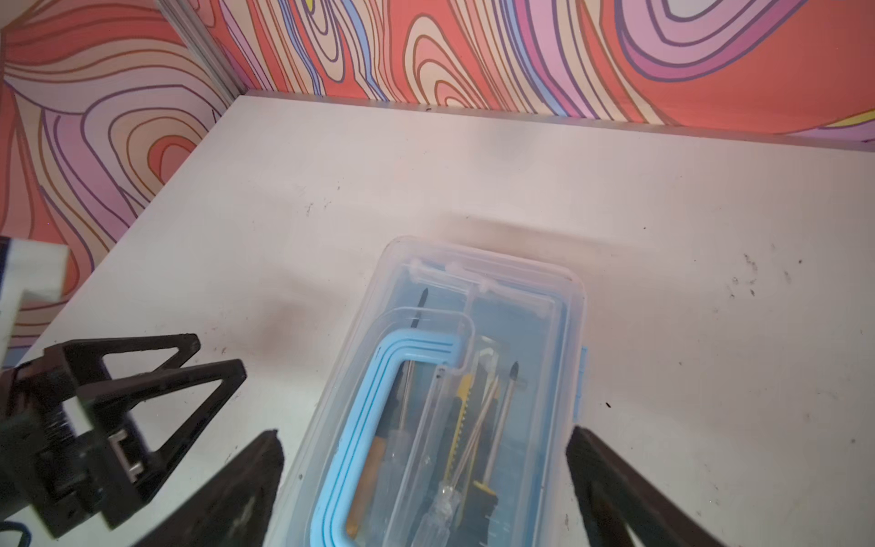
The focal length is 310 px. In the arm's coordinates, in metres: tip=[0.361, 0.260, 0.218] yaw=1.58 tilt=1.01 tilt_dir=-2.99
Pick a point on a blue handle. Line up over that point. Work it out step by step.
Blue handle: pixel (362, 422)
Going straight down, the gripper lands at: (465, 457)
Error right in the picture ≈ -0.049 m
Error up in the picture ≈ 0.015 m
Picture right, in the arm's axes = (cos(yaw), sin(yaw)) = (cos(1.58), sin(1.58)) = (-0.009, 1.000)
Picture up, in the arm's axes = (-sin(yaw), cos(yaw)) = (-1.000, -0.009)
Move = error right × picture right + error up × picture up = -0.049 × (-0.009, 1.000) + 0.015 × (-1.000, -0.009) = (-0.015, -0.049) m
Target = tip + move = (0.361, 0.260) + (-0.015, -0.049) = (0.346, 0.211) m
Distance to move = √((-0.015)² + (-0.049)²) = 0.051 m
Lined up before moving (within 0.02 m)? 0.051 ≥ 0.02, so no
